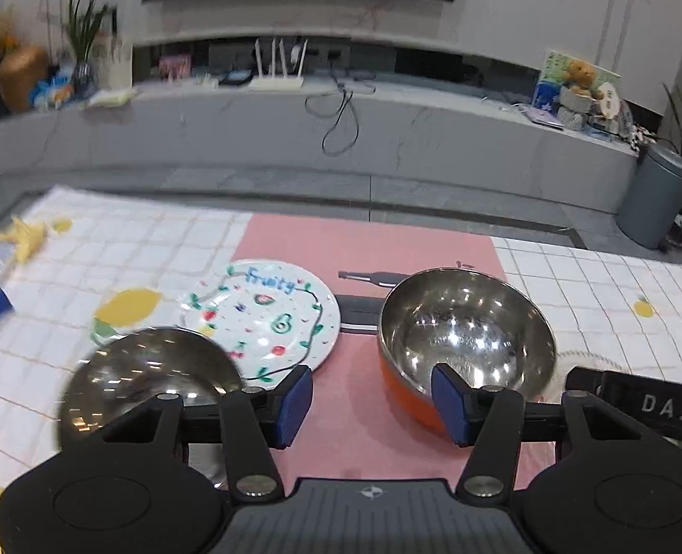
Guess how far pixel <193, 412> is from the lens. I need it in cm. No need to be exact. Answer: Roughly 9 centimetres.
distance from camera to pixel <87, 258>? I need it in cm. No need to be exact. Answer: Roughly 38 centimetres.
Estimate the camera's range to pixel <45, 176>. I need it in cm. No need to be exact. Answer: Roughly 140 centimetres.
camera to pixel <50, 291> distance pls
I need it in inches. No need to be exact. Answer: Roughly 13 inches.
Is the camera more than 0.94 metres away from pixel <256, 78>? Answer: Yes.
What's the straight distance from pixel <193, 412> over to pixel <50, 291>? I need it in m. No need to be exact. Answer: Roughly 0.38 metres.
